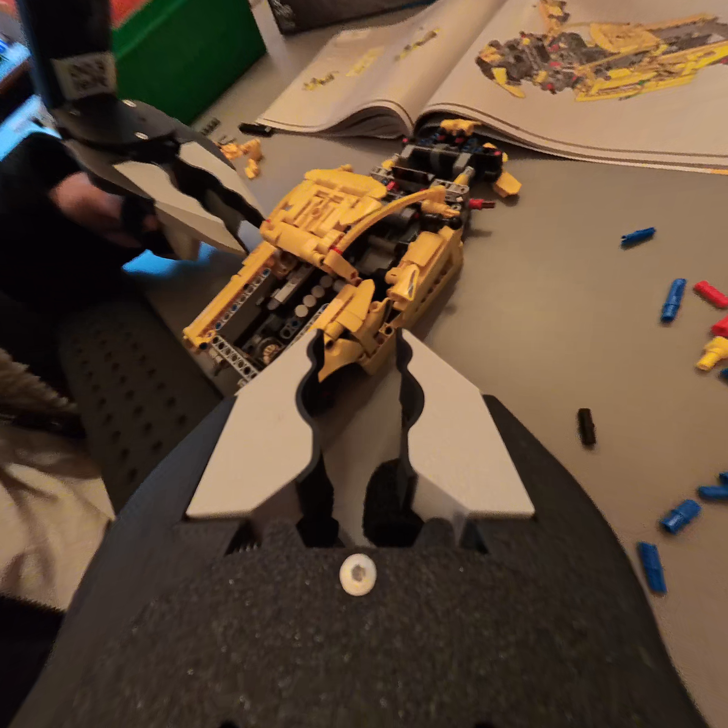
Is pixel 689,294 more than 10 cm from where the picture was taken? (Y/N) Y
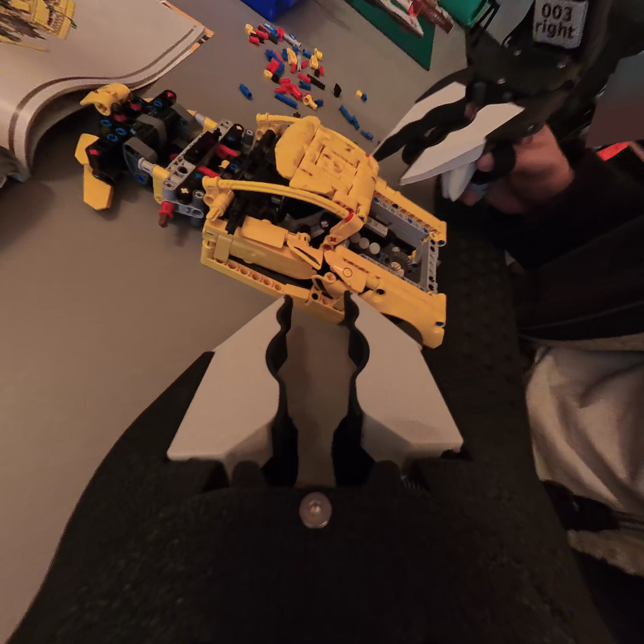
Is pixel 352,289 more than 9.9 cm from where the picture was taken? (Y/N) Y
